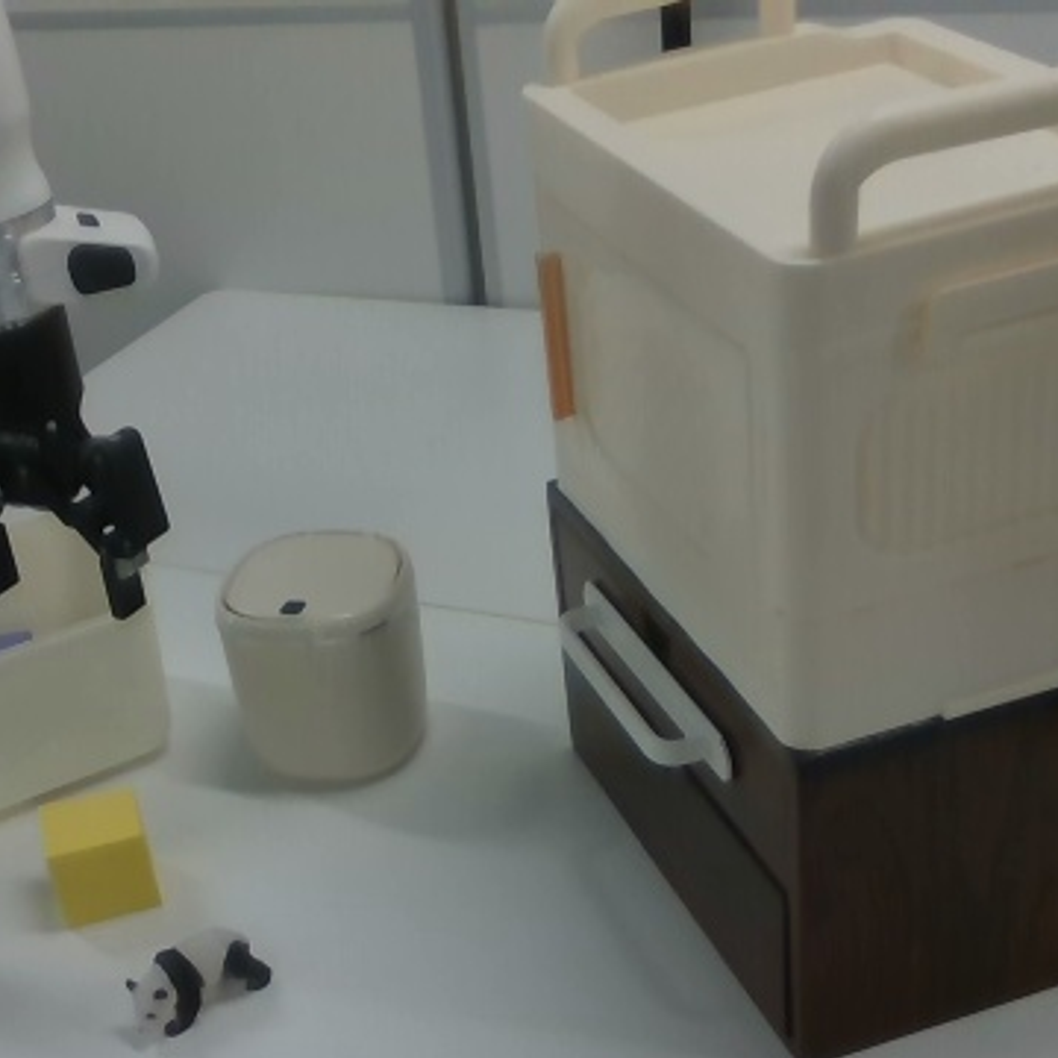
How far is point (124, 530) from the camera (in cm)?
91.2
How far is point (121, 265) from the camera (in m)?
0.872
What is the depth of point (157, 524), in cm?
92.5
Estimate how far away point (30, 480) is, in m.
0.918
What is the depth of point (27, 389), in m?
0.886
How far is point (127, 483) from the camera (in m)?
0.904
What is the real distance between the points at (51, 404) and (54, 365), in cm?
1.9
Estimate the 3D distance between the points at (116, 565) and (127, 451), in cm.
6.6
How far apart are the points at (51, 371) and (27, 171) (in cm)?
9.7
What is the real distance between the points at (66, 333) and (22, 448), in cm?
6.4
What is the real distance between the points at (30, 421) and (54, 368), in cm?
2.9
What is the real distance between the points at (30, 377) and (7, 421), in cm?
2.5
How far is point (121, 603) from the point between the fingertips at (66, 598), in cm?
5.0
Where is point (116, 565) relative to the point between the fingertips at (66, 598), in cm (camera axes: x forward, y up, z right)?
-4.6, 1.4, 3.5
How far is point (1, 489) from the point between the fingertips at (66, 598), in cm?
7.2
